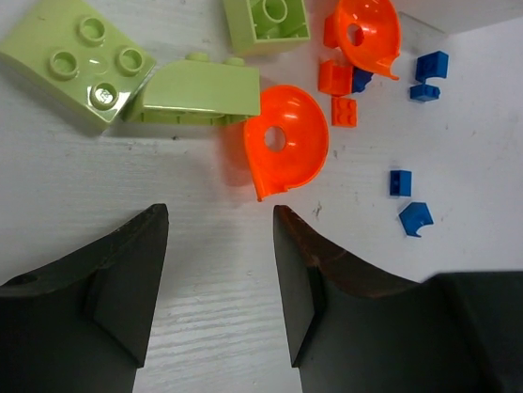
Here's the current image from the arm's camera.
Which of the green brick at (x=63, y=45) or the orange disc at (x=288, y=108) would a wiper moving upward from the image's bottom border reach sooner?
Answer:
the orange disc
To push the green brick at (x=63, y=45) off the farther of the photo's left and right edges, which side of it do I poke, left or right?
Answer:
left
